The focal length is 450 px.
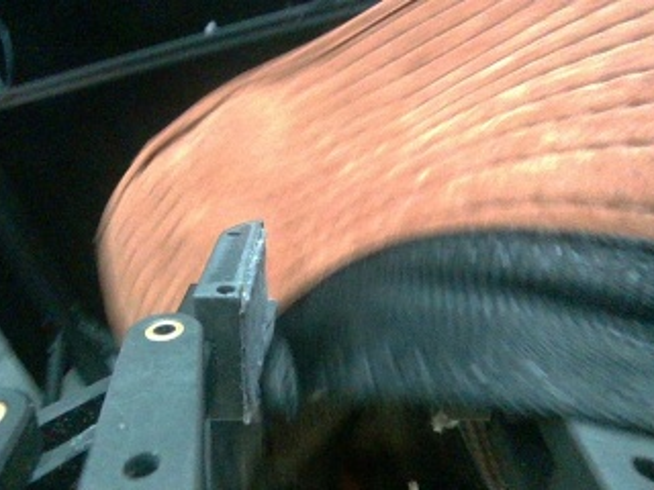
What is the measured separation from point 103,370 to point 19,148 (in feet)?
2.503

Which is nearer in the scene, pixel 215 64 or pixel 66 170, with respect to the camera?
pixel 215 64

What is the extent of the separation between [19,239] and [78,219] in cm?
15.9

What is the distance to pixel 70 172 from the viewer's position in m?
1.132

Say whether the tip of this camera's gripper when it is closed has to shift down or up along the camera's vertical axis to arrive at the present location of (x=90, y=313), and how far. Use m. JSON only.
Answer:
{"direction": "down", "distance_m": 0.218}

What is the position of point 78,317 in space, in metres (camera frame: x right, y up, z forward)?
(-0.787, -0.230, 1.343)

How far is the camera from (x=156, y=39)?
1019mm

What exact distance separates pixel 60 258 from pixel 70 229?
0.117m

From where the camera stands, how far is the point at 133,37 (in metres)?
1.017

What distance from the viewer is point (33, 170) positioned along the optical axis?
1.126 m

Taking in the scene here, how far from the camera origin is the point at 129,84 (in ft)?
3.181

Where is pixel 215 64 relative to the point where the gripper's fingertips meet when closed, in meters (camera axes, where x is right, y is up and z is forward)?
(-0.237, 0.390, 0.806)

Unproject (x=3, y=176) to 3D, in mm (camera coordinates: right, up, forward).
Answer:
(-859, 182, 1105)

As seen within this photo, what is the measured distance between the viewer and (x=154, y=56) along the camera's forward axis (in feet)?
3.037

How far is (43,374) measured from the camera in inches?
52.77

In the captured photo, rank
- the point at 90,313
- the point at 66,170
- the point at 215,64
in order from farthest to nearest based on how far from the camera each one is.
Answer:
the point at 90,313, the point at 66,170, the point at 215,64

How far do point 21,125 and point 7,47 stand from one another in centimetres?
17.8

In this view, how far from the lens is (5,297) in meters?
1.214

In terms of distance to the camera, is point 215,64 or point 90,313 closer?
point 215,64

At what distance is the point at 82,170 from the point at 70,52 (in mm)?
291

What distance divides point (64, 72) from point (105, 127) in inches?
6.60

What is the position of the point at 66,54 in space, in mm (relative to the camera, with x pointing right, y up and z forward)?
(-631, 463, 1022)

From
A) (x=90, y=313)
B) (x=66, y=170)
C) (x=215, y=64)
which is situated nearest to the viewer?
(x=215, y=64)

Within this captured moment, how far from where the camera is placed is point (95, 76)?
37.78 inches

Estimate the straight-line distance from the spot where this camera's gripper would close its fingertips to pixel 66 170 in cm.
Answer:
124.9
